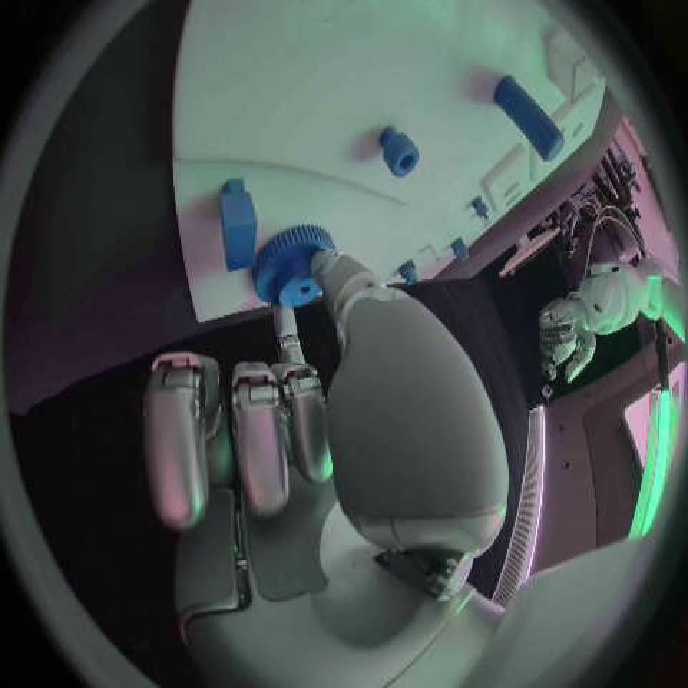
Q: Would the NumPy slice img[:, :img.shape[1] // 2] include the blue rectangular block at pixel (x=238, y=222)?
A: yes
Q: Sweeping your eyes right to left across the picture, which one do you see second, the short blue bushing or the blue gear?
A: the blue gear
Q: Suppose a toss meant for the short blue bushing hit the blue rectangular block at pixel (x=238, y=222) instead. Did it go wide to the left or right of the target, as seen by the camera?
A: left
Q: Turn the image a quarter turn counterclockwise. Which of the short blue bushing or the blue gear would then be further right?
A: the blue gear
